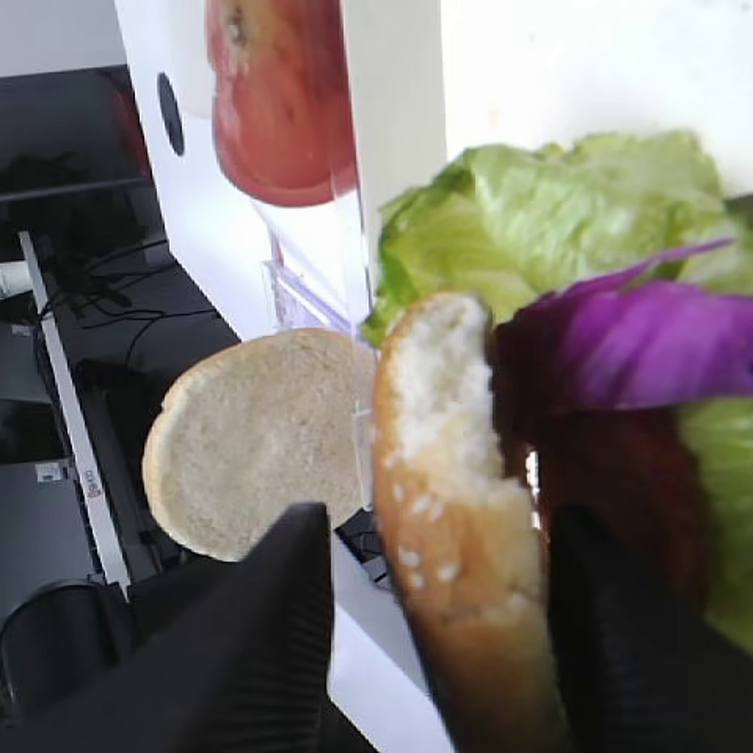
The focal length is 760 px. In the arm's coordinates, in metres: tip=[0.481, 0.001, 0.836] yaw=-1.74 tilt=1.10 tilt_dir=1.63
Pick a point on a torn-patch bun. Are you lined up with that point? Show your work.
Torn-patch bun: at (463, 545)
Going straight down, the gripper lands at: (603, 499)
Offset right in the image ≈ 0.020 m (as if seen from straight overhead; perspective puts the point's pixel left of the landing spot)
Offset up in the image ≈ 0.028 m (as if seen from straight overhead; perspective puts the point's pixel below the landing spot)
Image right, in the arm's axes = (cos(yaw), sin(yaw)) = (cos(-1.74), sin(-1.74)) = (-0.168, -0.986)
Image up, in the arm's axes = (-sin(yaw), cos(yaw)) = (0.986, -0.168)
Move = offset right × image right + offset up × image up = 0.020 × (-0.168, -0.986) + 0.028 × (0.986, -0.168) = (0.024, -0.024) m
New position = tip + move = (0.481, 0.001) + (0.024, -0.024) = (0.505, -0.023) m
Distance to move = √(0.024² + (-0.024)²) = 0.034 m
Lined up (within 0.02 m)? 0.034 ≥ 0.02, so no
